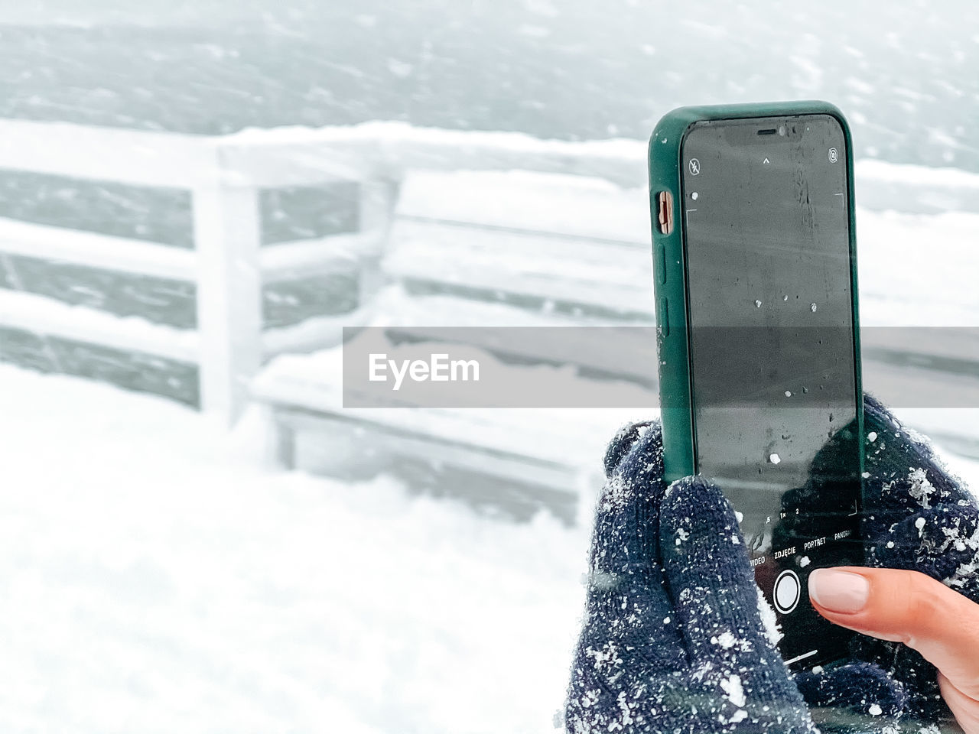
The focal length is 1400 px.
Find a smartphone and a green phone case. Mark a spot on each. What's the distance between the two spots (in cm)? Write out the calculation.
Smartphone: at (762, 336), depth ≈ 36.7 cm
Green phone case: at (675, 268), depth ≈ 35.5 cm
Difference in the image plane ≈ 3.0 cm
Depth difference = 36.7 − 35.5 = 1.2 cm
Straight-line distance = √(difference in the image plane² + depth difference²) = √(3.0² + 1.2²) = 3.2 cm
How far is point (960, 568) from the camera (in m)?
0.38
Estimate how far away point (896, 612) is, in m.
0.36
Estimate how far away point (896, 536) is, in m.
0.38
